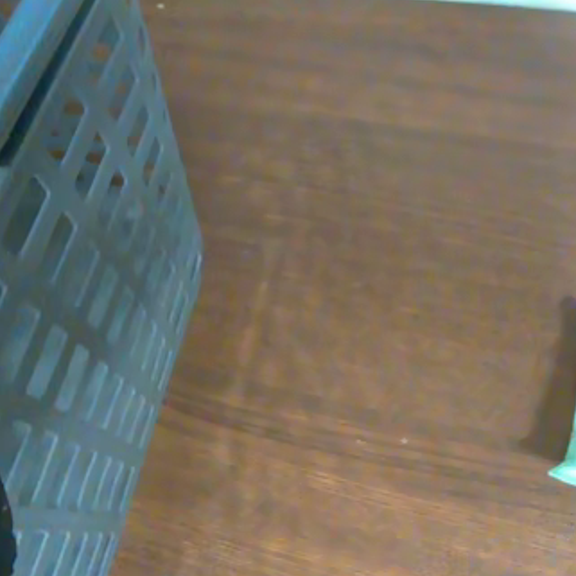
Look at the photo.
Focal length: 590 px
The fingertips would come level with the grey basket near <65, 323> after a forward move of 131 millimeters.
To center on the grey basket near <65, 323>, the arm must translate left.
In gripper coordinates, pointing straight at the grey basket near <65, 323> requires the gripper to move down.
